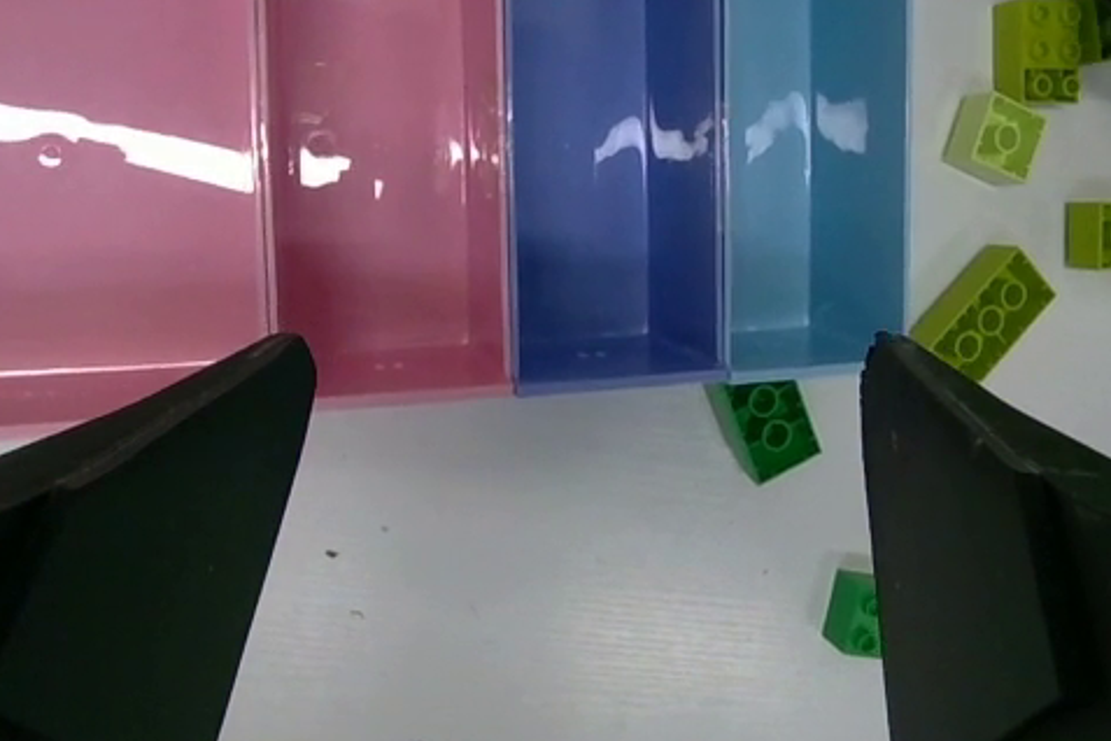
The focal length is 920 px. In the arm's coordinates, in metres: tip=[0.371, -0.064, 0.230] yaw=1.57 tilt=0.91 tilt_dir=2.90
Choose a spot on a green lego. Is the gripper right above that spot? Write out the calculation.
Green lego: at (851, 623)
Spot straight below the gripper: (414, 297)
Offset right in the picture ≈ 0.190 m
Offset up in the picture ≈ -0.144 m
Picture right, in the arm's axes = (cos(yaw), sin(yaw)) = (cos(1.57), sin(1.57)) = (0.001, 1.000)
Picture up, in the arm's axes = (-sin(yaw), cos(yaw)) = (-1.000, 0.001)
Move = offset right × picture right + offset up × picture up = 0.190 × (0.001, 1.000) + (-0.144) × (-1.000, 0.001) = (0.144, 0.190) m
Target = tip + move = (0.371, -0.064) + (0.144, 0.190) = (0.515, 0.126) m
Length of the move = √(0.144² + 0.190²) = 0.238 m
Lined up (within 0.02 m)? 0.238 ≥ 0.02, so no
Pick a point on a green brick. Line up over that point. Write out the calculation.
Green brick: at (762, 418)
Spot straight below the gripper: (414, 297)
Offset right in the picture ≈ 0.142 m
Offset up in the picture ≈ -0.050 m
Picture right, in the arm's axes = (cos(yaw), sin(yaw)) = (cos(1.57), sin(1.57)) = (0.001, 1.000)
Picture up, in the arm's axes = (-sin(yaw), cos(yaw)) = (-1.000, 0.001)
Move = offset right × picture right + offset up × picture up = 0.142 × (0.001, 1.000) + (-0.050) × (-1.000, 0.001) = (0.050, 0.142) m
Target = tip + move = (0.371, -0.064) + (0.050, 0.142) = (0.421, 0.078) m
Length of the move = √(0.050² + 0.142²) = 0.151 m
Lined up before the move (within 0.02 m)? 0.151 ≥ 0.02, so no
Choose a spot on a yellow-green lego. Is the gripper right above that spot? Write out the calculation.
Yellow-green lego: at (1000, 294)
Spot straight below the gripper: (414, 297)
Offset right in the picture ≈ 0.256 m
Offset up in the picture ≈ 0.000 m
Picture right, in the arm's axes = (cos(yaw), sin(yaw)) = (cos(1.57), sin(1.57)) = (0.001, 1.000)
Picture up, in the arm's axes = (-sin(yaw), cos(yaw)) = (-1.000, 0.001)
Move = offset right × picture right + offset up × picture up = 0.256 × (0.001, 1.000) + 0.000 × (-1.000, 0.001) = (0.000, 0.256) m
Target = tip + move = (0.371, -0.064) + (0.000, 0.256) = (0.371, 0.192) m
Length of the move = √(0.000² + 0.256²) = 0.256 m
Lined up (within 0.02 m)? 0.256 ≥ 0.02, so no
